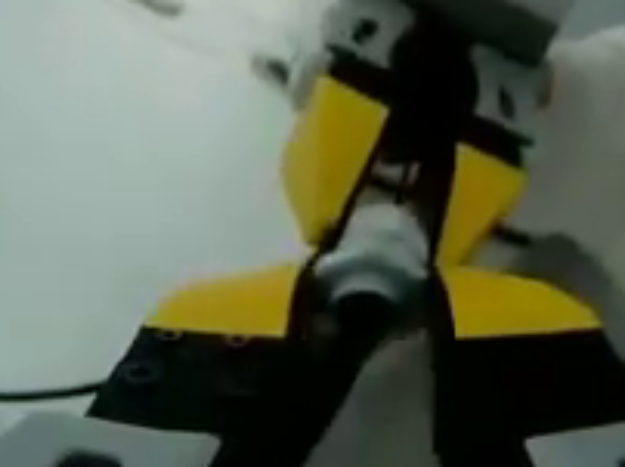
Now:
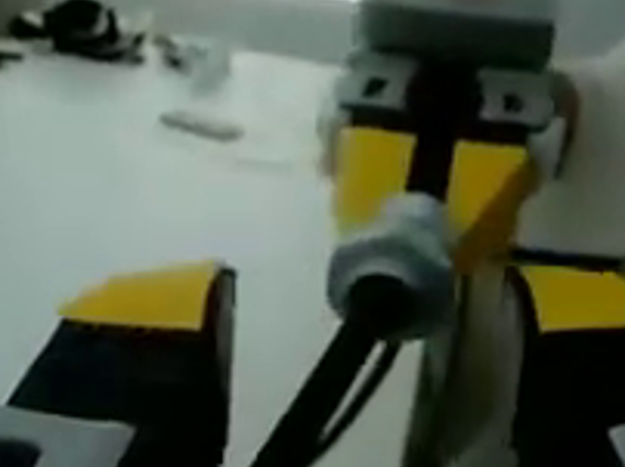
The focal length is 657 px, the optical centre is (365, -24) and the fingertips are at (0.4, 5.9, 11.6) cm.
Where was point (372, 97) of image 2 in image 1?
[360, 44]
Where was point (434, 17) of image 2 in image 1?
out of view
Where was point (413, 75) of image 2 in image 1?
[405, 31]
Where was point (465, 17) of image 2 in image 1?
out of view
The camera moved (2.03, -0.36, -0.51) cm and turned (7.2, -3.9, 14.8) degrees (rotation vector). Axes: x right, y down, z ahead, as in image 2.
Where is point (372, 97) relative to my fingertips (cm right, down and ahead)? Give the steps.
Same point in image 1: (360, 44)
Lens distortion: small
With the camera's turn undone = (360, 44) rotated by (-7.2, 3.9, -14.8) degrees = (433, 122)
Shift in x = 433 - 372 = 61 px
Pixels from centre = 433 - 365 = 68 px
Depth = (focal length · move right - pixels from centre · move ahead) / shift = (657 · 2.03 - 68 · (-0.51)) / 61 = (1333.71 - (-34.68)) / 61 = 1368.39 / 61 = 22.4 cm
Right of the camera = (x - centre x) · depth / focal length = (372 - 365) · 22.4 / 657 = 0.2 cm
Down from the camera = (y - centre y) · depth / focal length = (97 - (-24)) · 22.4 / 657 = 4.1 cm
Offset = (right, down, depth) - fingertips = (0.2, 4.1, 22.4) - (0.4, 5.9, 11.6) = (-0.2, -1.8, 10.8) cm
Between the fingers? no
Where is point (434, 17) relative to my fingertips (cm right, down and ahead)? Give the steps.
Same point in image 1: out of view, so can't triangulate
Estimated depth ≈ 24.8 cm
Right of the camera = (x - centre x) · depth / focal length = (434 - 365) · 24.8 / 657 = 2.6 cm
Down from the camera = (y - centre y) · depth / focal length = (17 - (-24)) · 24.8 / 657 = 1.5 cm
Offset = (right, down, depth) - fingertips = (2.6, 1.5, 24.8) - (0.4, 5.9, 11.6) = (2.2, -4.4, 13.2) cm
Between the fingers? no
